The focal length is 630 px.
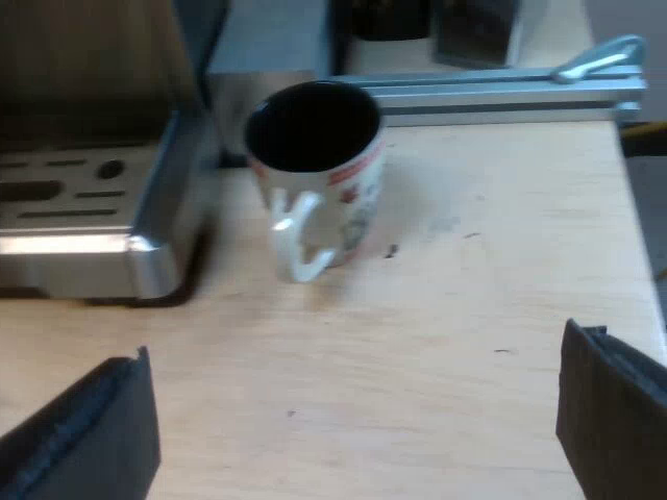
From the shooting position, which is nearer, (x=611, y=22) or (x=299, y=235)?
(x=299, y=235)

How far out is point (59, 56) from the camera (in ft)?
1.417

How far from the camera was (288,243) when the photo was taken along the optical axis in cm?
35.1

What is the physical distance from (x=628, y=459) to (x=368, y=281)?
33.3 centimetres

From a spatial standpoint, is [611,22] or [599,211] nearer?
[599,211]

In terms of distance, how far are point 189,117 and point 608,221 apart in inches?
11.78

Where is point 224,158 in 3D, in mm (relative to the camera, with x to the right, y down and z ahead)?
(-93, -80, 500)

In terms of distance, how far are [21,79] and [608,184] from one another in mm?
421

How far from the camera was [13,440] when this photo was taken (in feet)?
0.252

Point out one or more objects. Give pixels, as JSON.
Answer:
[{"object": "white mug", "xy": [316, 172]}]

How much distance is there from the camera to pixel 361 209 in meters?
0.383

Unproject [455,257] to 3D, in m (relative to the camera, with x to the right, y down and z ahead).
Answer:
(0.076, -0.002, 0.427)

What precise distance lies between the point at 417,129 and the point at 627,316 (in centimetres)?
22.3

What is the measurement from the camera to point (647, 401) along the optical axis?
0.276 feet

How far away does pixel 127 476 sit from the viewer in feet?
0.320

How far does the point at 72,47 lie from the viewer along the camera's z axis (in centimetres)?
42.5

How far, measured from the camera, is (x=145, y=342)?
1.331 feet
